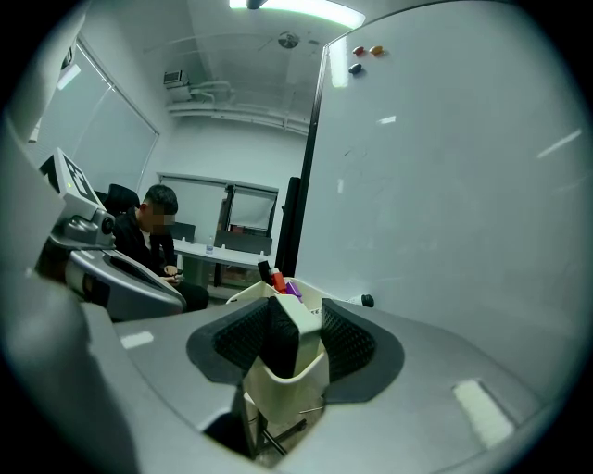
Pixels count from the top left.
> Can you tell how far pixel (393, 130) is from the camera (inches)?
4.8
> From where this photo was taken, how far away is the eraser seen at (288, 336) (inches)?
3.1
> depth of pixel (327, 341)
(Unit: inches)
3.1
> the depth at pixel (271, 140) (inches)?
77.1
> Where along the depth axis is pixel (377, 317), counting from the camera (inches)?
2.4
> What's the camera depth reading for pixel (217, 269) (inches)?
81.0
